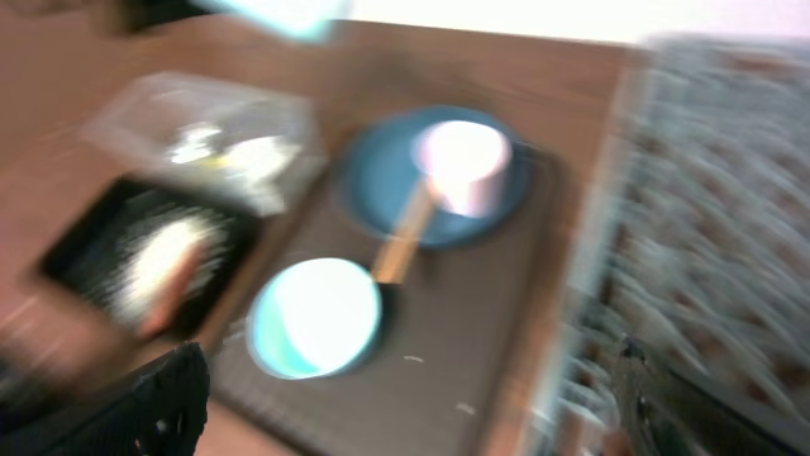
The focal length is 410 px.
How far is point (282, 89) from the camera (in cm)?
70.5
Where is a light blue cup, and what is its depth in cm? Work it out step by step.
Position in the image: (313, 317)
Opposite edges: (304, 261), (321, 375)
Apparent span = √((321 - 304)² + (375 - 261)²) = 115 px
True span ≈ 11.5 cm
Depth = focal length × true span / apparent span = 410 × 11.5 / 115 = 41.0 cm
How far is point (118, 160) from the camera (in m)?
0.694
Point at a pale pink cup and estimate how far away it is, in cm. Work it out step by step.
Position in the image: (462, 151)
Opposite edges: (447, 211), (470, 123)
Apparent span = √((470 - 447)² + (211 - 123)²) = 91 px
True span ≈ 9.9 cm
Depth = focal length × true span / apparent span = 410 × 9.9 / 91 = 44.6 cm
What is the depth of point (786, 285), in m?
0.347
